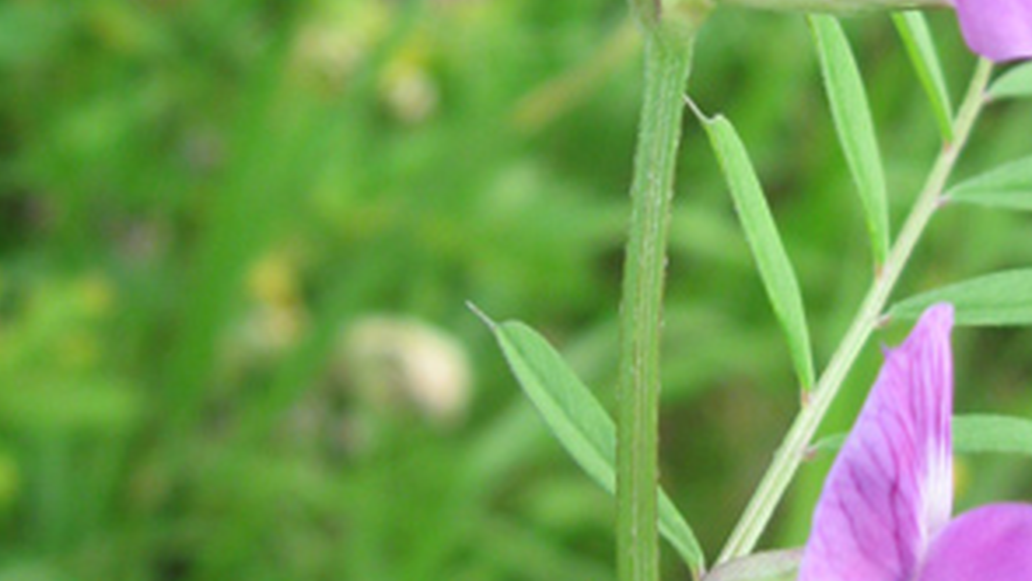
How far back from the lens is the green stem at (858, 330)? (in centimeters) 16.9cm
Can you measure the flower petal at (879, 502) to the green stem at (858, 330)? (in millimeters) 19mm
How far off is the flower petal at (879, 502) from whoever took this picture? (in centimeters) 15.2cm
